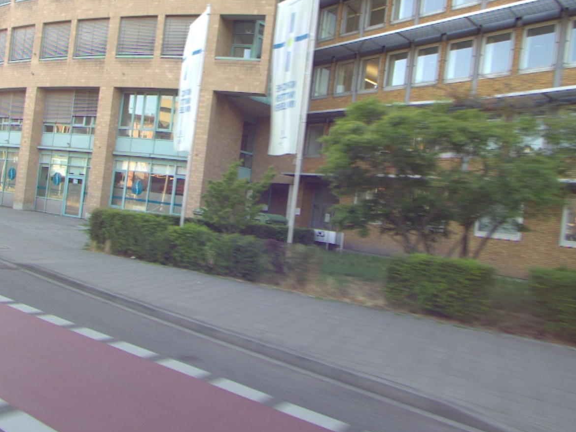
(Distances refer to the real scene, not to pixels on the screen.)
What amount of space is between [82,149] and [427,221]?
66.6 ft

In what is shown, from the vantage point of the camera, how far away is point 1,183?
91.7 feet

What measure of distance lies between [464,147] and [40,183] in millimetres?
24743

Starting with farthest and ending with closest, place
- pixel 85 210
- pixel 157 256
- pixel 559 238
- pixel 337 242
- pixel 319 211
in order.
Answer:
pixel 319 211 → pixel 85 210 → pixel 337 242 → pixel 559 238 → pixel 157 256

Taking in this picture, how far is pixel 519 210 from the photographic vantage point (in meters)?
9.96

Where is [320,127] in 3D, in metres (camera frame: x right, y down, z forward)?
(1.68, -4.63, 26.81)

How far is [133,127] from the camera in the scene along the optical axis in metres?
24.5

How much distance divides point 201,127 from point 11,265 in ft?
46.2

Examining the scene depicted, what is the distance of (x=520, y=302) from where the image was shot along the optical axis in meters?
11.8

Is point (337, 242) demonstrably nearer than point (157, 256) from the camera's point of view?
No

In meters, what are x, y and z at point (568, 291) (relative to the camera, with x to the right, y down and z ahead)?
(4.23, 1.12, 7.99)

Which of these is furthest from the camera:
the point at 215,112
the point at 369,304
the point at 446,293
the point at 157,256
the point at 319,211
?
the point at 319,211

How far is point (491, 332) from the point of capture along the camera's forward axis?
8.24m

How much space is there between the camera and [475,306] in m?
8.67

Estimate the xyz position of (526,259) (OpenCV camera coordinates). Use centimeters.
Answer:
(881, 155, 1933)

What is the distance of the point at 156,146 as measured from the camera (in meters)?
24.1

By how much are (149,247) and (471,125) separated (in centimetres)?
730

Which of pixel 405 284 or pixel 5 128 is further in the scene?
pixel 5 128

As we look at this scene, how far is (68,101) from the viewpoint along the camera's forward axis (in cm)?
2581

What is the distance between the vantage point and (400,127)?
8.74m

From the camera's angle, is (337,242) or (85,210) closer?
(337,242)

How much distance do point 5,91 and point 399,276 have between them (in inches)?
1122

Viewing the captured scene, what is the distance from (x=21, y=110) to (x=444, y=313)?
27.4 meters
